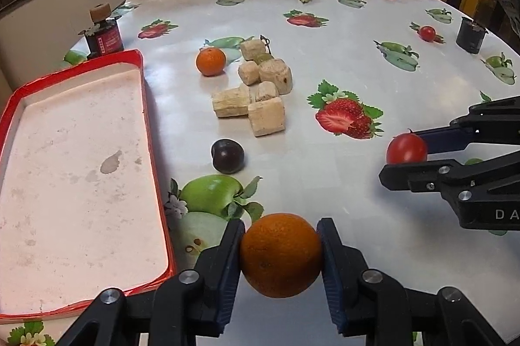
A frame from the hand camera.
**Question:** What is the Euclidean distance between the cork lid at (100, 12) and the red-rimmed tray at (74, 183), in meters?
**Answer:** 0.270 m

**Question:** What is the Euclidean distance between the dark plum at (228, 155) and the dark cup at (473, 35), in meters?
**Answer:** 0.539 m

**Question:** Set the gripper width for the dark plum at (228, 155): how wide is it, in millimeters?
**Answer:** 27 mm

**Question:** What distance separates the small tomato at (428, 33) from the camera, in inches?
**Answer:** 16.5 in

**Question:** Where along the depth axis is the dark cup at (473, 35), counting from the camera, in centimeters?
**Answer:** 40.4 cm

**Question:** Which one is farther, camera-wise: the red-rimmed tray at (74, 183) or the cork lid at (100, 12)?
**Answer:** the cork lid

